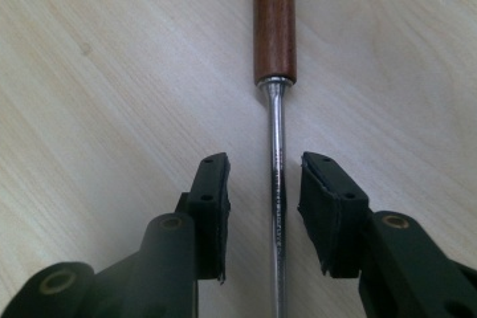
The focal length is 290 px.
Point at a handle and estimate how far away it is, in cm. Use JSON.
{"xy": [273, 49], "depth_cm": 11.0}
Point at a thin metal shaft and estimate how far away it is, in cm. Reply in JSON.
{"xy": [273, 85], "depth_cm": 11.2}
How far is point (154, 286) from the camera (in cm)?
5.0
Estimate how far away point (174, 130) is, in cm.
12.5
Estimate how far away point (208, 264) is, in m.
0.076
